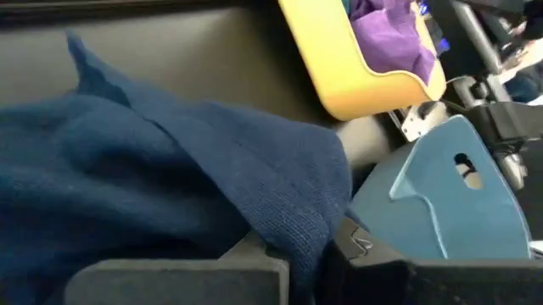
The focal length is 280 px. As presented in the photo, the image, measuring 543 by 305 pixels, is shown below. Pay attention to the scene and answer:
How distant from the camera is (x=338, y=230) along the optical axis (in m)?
0.072

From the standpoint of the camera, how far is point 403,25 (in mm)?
319

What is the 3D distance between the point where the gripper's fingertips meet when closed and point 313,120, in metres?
0.251

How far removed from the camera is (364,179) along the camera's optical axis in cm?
37.7

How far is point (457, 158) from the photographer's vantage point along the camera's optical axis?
39.8cm

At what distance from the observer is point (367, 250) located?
6.1 centimetres

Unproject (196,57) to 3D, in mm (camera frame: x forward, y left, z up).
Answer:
(266, 75, 95)

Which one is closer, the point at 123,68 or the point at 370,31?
the point at 123,68

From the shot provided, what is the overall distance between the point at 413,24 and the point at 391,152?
20.1 centimetres

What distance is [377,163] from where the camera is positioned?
0.414 metres

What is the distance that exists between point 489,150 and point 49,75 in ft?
1.673

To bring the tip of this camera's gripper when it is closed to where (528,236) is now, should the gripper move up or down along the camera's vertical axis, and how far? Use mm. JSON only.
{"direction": "down", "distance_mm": 85}

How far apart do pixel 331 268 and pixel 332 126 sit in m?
0.320

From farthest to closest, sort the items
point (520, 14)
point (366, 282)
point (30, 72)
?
point (520, 14)
point (30, 72)
point (366, 282)

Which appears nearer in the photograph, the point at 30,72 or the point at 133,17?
the point at 30,72

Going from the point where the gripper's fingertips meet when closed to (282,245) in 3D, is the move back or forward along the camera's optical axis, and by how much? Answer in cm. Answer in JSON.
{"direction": "back", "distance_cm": 4.5}

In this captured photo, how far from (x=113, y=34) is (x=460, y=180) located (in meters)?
0.462

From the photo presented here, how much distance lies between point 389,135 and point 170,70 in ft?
1.229

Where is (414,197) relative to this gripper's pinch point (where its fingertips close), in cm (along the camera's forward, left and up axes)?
(11.2, -10.4, -1.6)

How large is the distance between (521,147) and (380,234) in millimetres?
325

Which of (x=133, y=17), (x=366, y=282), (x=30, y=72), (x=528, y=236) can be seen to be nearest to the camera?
(x=366, y=282)

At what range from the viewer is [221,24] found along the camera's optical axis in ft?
1.000

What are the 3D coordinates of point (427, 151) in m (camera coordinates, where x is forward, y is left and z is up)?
(0.394, -0.221, 0.006)

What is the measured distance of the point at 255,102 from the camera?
0.968 ft

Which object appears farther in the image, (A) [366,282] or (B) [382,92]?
(B) [382,92]

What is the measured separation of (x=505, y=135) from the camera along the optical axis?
0.382 m

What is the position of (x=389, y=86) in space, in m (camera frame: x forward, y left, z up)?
(0.292, -0.124, 0.073)
